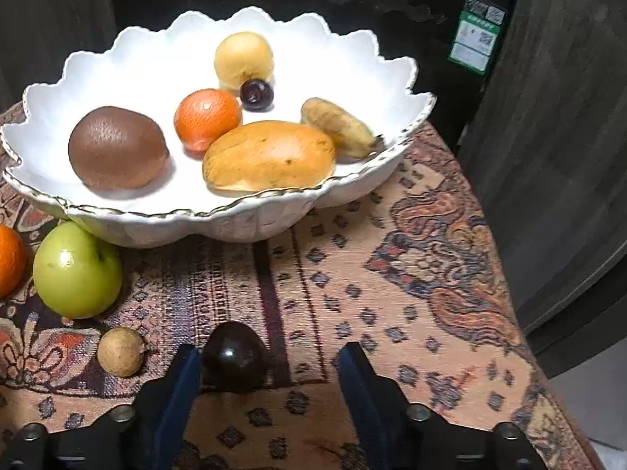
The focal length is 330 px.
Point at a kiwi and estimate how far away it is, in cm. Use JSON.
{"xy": [116, 147], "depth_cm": 16.0}
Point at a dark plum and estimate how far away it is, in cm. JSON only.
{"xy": [235, 360], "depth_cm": 12.5}
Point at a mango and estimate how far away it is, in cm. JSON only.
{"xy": [270, 155], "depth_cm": 16.6}
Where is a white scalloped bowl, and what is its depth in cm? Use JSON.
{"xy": [137, 59], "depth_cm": 24.5}
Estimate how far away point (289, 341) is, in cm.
14.9
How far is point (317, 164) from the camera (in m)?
0.168
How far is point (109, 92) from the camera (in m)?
0.230
